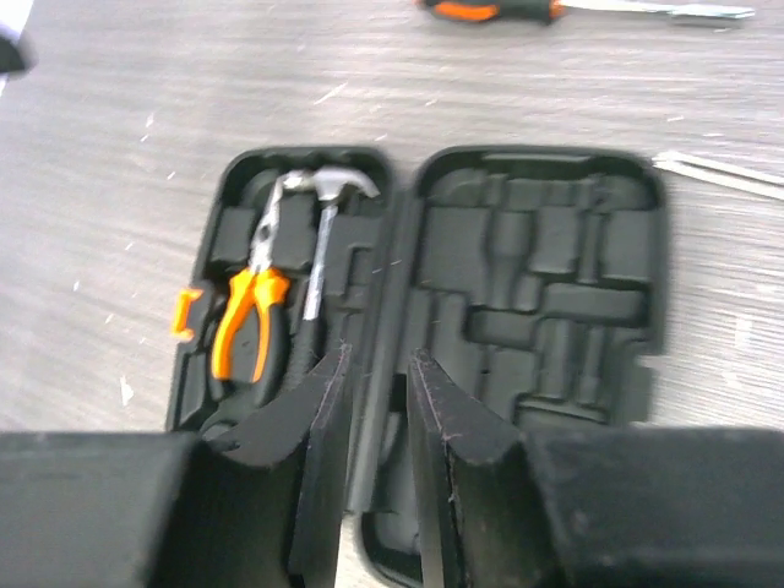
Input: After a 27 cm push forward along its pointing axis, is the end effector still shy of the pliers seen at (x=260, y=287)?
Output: no
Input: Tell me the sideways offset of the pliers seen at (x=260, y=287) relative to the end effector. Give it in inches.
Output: Roughly 3.3 in to the left for the pliers seen at (x=260, y=287).
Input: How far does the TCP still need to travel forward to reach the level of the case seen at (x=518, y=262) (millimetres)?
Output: About 115 mm.
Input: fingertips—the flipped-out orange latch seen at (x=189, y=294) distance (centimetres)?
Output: It's 24.6 cm.
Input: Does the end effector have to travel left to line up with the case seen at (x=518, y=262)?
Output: no
